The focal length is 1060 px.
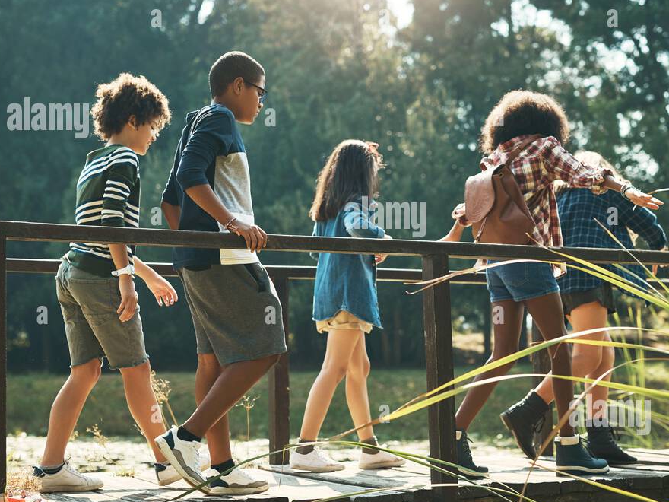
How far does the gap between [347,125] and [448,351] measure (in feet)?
58.3

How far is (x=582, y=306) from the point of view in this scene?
4.81 m

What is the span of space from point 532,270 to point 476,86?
58.5 ft

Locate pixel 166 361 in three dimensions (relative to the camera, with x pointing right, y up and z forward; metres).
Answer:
(-3.61, -2.39, 23.07)

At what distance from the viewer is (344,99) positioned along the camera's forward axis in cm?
2263

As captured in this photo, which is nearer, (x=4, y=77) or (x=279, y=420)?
(x=279, y=420)

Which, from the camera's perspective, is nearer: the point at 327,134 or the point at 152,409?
the point at 152,409

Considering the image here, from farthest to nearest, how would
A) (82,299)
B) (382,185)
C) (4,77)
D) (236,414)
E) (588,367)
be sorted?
(4,77) > (382,185) > (236,414) > (588,367) > (82,299)

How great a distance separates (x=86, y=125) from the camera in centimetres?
2487

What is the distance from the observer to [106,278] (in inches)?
153

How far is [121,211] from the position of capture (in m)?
3.86

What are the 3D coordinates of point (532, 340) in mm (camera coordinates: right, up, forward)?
(1053, -475, 5588)

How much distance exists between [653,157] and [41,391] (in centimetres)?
1141

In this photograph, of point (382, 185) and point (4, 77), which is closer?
point (382, 185)

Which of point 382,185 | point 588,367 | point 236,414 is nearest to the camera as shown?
point 588,367

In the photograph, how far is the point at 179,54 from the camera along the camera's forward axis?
2583 cm

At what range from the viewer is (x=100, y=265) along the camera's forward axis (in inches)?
152

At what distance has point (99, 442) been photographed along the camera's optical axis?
18.3 feet

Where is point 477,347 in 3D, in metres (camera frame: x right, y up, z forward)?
(3.34, -2.24, 24.52)

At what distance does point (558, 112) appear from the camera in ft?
14.8

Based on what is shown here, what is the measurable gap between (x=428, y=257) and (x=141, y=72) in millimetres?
22186

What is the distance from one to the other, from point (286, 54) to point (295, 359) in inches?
260

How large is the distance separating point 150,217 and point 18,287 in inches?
158
